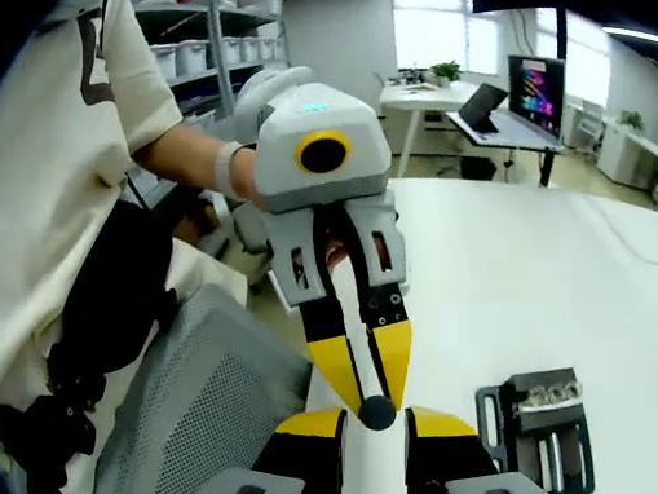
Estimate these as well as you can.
sensor-to-pixel x=562, y=150 distance ... 48.1 cm
camera range to the stopper at x=376, y=410 ... 11.0 cm
the vise at x=550, y=449 depth estimate ... 13.0 cm
pixel x=467, y=287 vs pixel x=362, y=283 farther ... Pixel x=467, y=287
depth to pixel x=354, y=437 ... 21.9 cm
lens-to-pixel x=456, y=167 distance ... 239.3 cm
farther from lens, pixel x=420, y=158 or pixel x=181, y=158 ... Pixel x=420, y=158
